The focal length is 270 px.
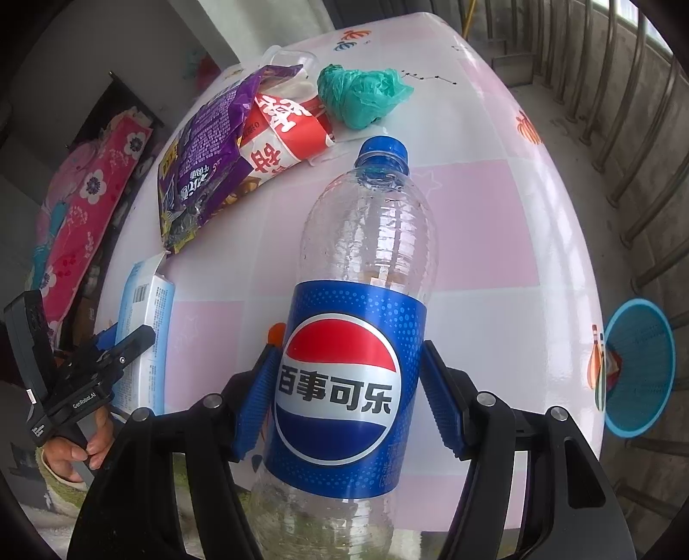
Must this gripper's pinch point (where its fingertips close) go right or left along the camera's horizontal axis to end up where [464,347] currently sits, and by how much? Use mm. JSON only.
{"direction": "right", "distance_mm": 63}

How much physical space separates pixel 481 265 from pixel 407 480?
0.14 m

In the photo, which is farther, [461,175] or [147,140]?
[147,140]

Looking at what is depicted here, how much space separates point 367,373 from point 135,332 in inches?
7.64

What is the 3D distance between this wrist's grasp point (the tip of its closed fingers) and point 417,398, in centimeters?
4.5

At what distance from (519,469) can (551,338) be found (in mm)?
78

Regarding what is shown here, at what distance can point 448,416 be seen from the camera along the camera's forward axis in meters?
0.07

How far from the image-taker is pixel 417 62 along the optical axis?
247 millimetres

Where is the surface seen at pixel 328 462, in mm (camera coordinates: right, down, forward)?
(-7, 56, 71)

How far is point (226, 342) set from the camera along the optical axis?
0.19 meters

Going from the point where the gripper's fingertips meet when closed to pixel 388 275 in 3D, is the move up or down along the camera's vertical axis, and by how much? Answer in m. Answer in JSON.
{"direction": "up", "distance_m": 0.040}

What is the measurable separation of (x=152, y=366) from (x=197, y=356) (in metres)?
0.05

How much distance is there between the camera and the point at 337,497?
0.07m

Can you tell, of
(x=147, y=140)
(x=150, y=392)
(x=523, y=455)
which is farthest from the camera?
(x=147, y=140)

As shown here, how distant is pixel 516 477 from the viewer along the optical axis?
3.84 inches

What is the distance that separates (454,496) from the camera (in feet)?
0.35

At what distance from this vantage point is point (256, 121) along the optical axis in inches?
6.54

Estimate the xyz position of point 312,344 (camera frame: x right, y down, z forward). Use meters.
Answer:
(-0.012, 0.020, 0.086)

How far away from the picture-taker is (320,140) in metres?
0.19

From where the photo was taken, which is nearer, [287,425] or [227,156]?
[287,425]

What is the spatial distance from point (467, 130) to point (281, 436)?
247 mm

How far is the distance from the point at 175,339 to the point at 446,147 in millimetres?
291

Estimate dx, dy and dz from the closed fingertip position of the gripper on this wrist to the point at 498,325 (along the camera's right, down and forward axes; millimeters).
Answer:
(83, -13, 3)

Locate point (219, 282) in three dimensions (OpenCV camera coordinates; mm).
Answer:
(-112, -2, 208)

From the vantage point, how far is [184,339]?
0.20 m

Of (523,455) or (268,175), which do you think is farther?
(268,175)

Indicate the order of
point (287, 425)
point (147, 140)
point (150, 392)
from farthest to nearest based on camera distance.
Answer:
point (147, 140)
point (150, 392)
point (287, 425)
